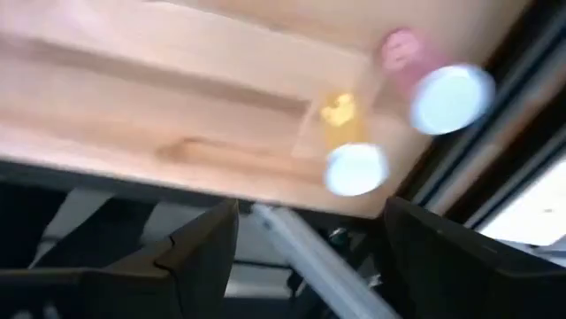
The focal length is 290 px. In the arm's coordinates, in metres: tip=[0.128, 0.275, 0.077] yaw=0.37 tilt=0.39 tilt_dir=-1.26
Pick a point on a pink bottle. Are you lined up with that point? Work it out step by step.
Pink bottle: pixel (448, 88)
Where the gripper would land: (310, 94)
Offset right in the image ≈ 0.045 m
Offset up in the image ≈ 0.037 m
Image right, in the arm's axes = (cos(yaw), sin(yaw)) = (cos(0.37), sin(0.37)) = (0.932, 0.362)
Image up, in the arm's axes = (-sin(yaw), cos(yaw)) = (-0.362, 0.932)
Move = offset right · image right + offset up · image up = 0.045 · (0.932, 0.362) + 0.037 · (-0.362, 0.932) = (0.029, 0.051) m
New position = tip + move = (0.128, 0.275) + (0.029, 0.051) = (0.157, 0.326) m
Distance to move = √(0.029² + 0.051²) = 0.059 m
Lined up (within 0.02 m)? 0.059 ≥ 0.02, so no
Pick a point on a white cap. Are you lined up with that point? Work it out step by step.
White cap: pixel (356, 167)
Where the gripper would land: (310, 94)
Offset right in the image ≈ 0.018 m
Offset up in the image ≈ 0.000 m
Image right, in the arm's axes = (cos(yaw), sin(yaw)) = (cos(0.37), sin(0.37)) = (0.932, 0.362)
Image up, in the arm's axes = (-sin(yaw), cos(yaw)) = (-0.362, 0.932)
Move = offset right · image right + offset up · image up = 0.018 · (0.932, 0.362) + 0.000 · (-0.362, 0.932) = (0.017, 0.007) m
New position = tip + move = (0.128, 0.275) + (0.017, 0.007) = (0.145, 0.282) m
Distance to move = √(0.017² + 0.007²) = 0.018 m
Lined up (within 0.02 m)? 0.018 < 0.02, so yes
